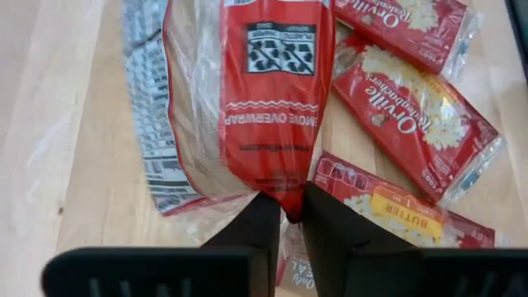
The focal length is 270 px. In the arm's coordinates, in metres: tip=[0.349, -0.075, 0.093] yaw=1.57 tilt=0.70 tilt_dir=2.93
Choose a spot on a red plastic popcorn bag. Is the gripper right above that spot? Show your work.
Red plastic popcorn bag: pixel (250, 49)
Going straight down, the gripper lands at: (290, 198)
Offset right in the picture: about -0.020 m
Offset up in the picture: about 0.052 m
Picture right, in the arm's axes = (cos(yaw), sin(yaw)) = (cos(1.57), sin(1.57)) = (0.001, 1.000)
Picture up, in the arm's axes = (-sin(yaw), cos(yaw)) = (-1.000, 0.001)
Move = offset right * picture right + offset up * picture up = -0.020 * (0.001, 1.000) + 0.052 * (-1.000, 0.001) = (-0.052, -0.020) m
Goal = tip + move = (0.349, -0.075) + (-0.052, -0.020) = (0.297, -0.095) m
Length of the move = sqrt((-0.052)^2 + (-0.020)^2) = 0.056 m
Lined up (within 0.02 m)? 0.056 >= 0.02, so no
